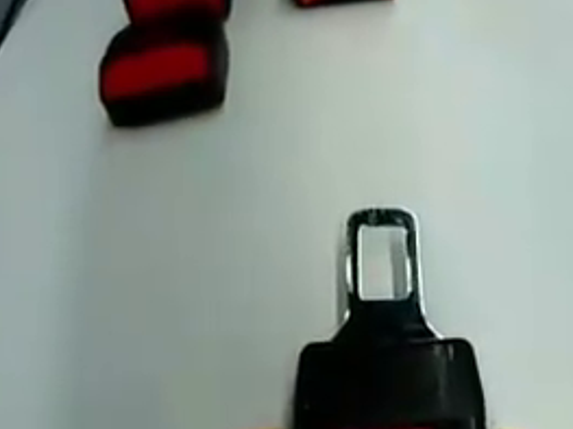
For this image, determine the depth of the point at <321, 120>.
I'd estimate 18 cm.
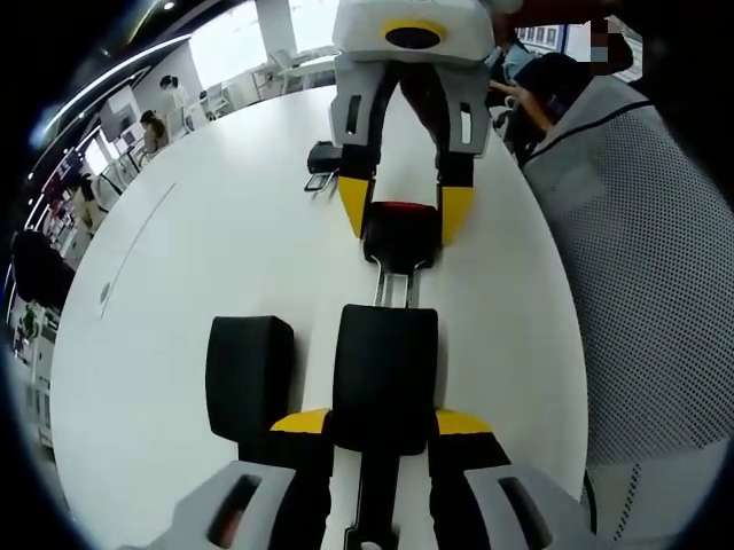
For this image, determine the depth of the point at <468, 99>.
I'd estimate 11 cm.
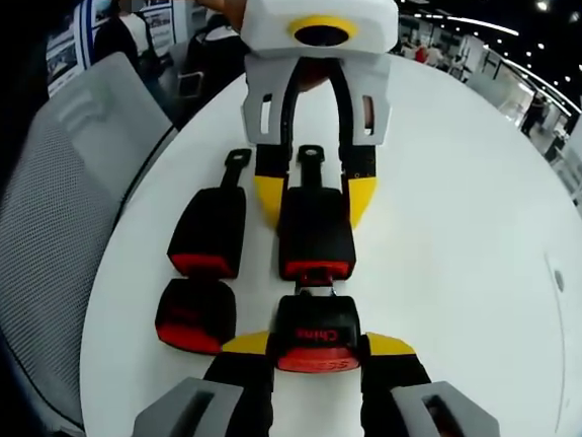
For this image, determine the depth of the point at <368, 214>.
I'd estimate 19 cm.
